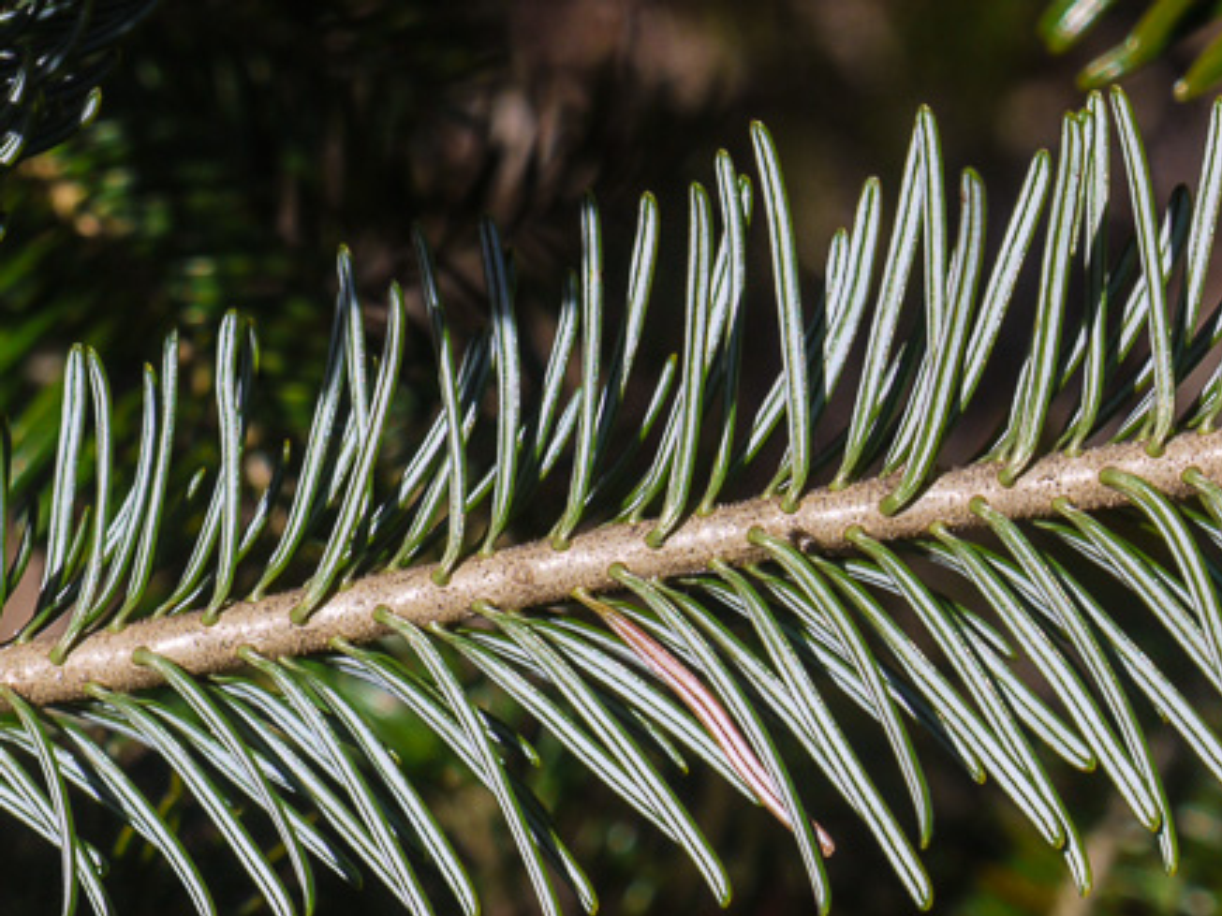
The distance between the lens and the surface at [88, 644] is 0.12 m.
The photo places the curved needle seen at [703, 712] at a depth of 0.12 m.
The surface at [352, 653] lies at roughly 0.12 m from the camera.
